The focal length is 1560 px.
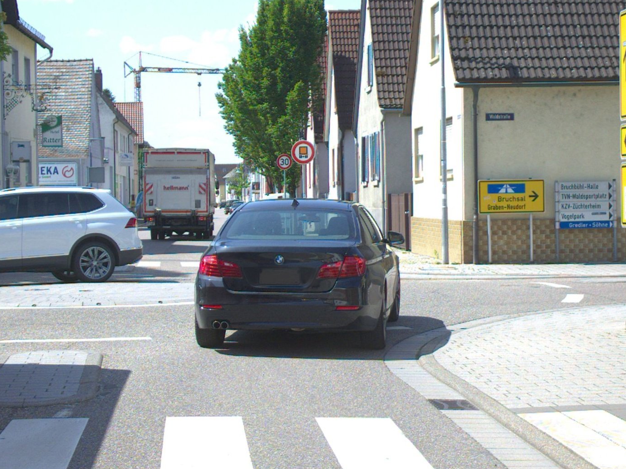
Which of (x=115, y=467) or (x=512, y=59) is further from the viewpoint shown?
(x=512, y=59)

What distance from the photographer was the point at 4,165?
52.8 m

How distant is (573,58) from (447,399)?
22.0 metres

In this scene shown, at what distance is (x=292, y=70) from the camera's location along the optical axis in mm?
58792

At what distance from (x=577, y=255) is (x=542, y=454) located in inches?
927

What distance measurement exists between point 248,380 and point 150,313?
671 cm

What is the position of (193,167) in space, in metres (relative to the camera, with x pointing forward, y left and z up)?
(59.87, 4.58, 2.57)

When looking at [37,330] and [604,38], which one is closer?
[37,330]

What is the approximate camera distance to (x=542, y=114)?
32.5m

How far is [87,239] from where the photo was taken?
26.2 metres

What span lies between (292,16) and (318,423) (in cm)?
4944

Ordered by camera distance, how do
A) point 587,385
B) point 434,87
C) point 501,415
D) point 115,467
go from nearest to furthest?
point 115,467, point 501,415, point 587,385, point 434,87

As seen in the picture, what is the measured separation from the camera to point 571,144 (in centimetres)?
3254

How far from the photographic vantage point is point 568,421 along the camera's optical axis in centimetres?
1046

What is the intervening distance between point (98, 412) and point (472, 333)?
6.78 meters

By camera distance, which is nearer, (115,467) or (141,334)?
(115,467)

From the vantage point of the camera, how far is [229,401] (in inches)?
453

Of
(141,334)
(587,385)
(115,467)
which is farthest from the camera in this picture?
(141,334)

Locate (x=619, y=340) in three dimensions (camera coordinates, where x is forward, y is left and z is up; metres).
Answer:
(15.68, -3.08, -1.05)

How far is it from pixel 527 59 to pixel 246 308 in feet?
63.9

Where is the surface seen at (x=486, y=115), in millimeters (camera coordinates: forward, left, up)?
(32500, -3619, 2473)

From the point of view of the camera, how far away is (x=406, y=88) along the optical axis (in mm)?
46631

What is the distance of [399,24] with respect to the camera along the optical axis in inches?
1897
